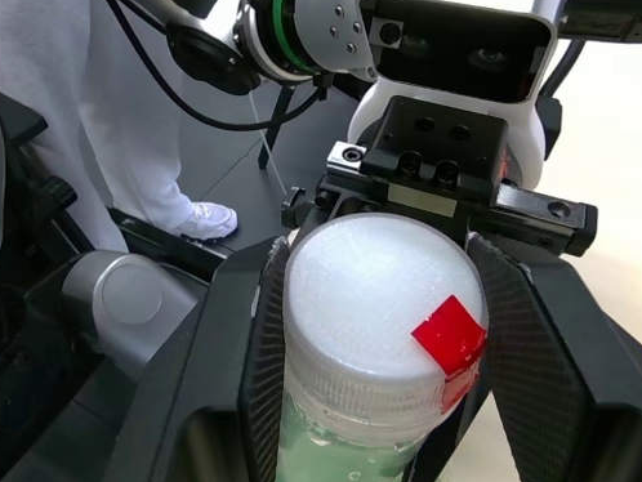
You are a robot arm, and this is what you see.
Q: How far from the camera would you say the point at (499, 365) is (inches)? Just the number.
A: 3.3
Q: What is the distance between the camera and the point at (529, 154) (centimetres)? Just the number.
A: 14.9
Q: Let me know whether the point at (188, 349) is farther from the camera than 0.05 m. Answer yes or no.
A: yes
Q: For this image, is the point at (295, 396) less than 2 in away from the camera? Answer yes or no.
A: no
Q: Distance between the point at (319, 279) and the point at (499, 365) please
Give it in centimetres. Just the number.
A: 3.4
